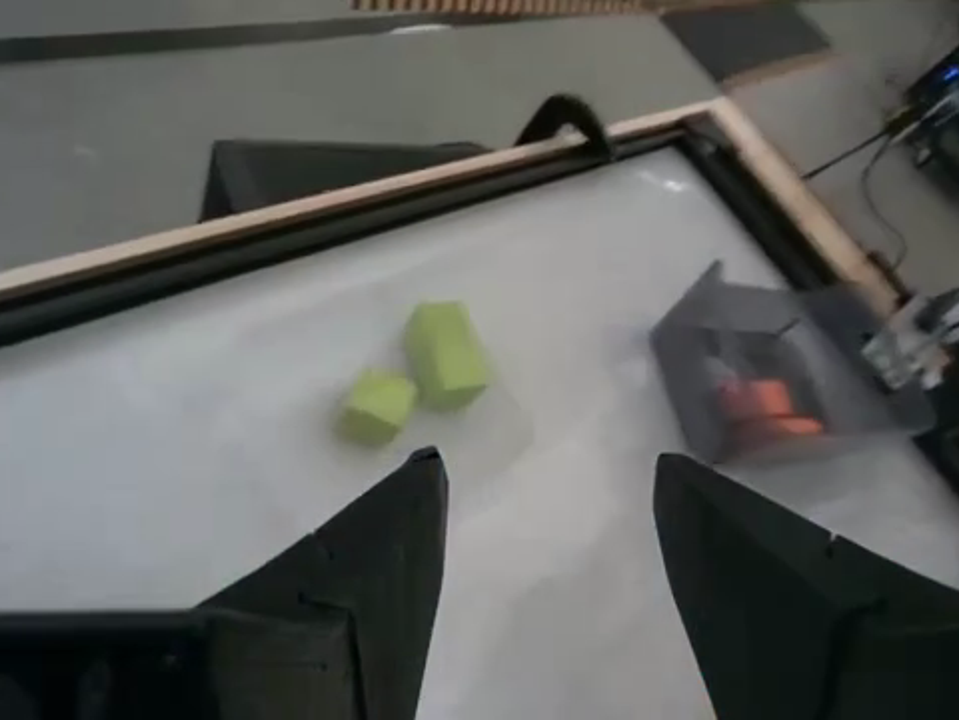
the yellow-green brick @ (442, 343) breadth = 2 inches.
